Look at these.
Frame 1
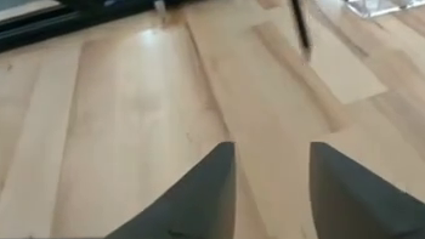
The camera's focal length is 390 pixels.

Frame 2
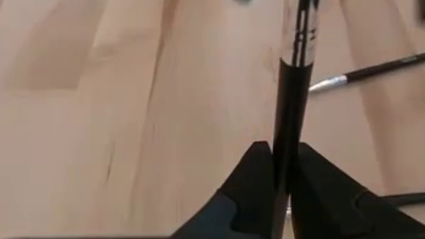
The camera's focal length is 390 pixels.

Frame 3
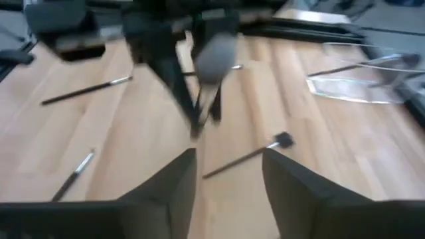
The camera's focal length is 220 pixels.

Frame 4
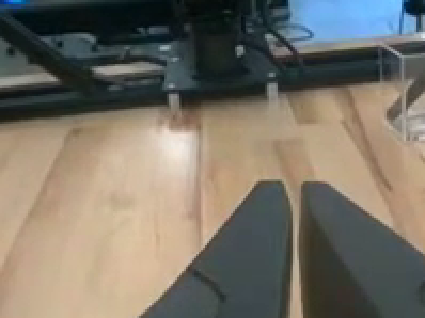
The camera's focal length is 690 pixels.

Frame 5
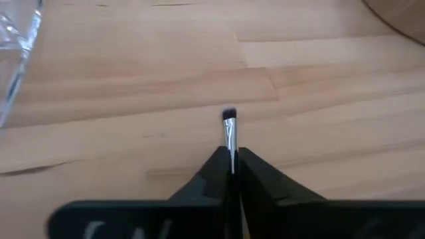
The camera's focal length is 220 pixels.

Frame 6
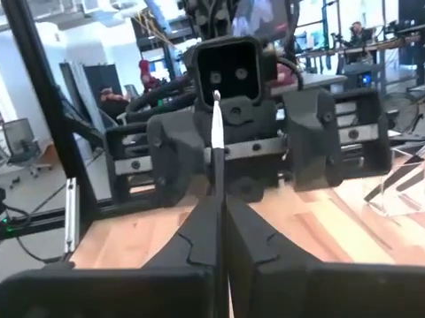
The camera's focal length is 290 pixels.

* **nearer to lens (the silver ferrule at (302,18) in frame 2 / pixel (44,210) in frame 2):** the silver ferrule at (302,18) in frame 2
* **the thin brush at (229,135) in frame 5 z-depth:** 4.2 inches
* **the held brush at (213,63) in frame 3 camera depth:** 6.0 inches
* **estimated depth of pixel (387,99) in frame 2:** 9.6 inches
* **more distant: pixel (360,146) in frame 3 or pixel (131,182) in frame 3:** pixel (360,146) in frame 3
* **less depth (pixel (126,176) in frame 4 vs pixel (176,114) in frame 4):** pixel (126,176) in frame 4
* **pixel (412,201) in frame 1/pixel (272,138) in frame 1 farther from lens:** pixel (272,138) in frame 1
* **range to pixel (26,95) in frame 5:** 3.8 inches
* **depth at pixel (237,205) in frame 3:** 10.4 inches
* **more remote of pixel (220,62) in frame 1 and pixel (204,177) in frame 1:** pixel (220,62) in frame 1
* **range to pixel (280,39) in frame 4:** 31.2 inches
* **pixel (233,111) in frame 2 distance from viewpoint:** 9.5 inches
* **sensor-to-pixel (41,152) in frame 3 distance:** 11.0 inches
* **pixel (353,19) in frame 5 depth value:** 6.4 inches
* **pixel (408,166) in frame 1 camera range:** 9.8 inches
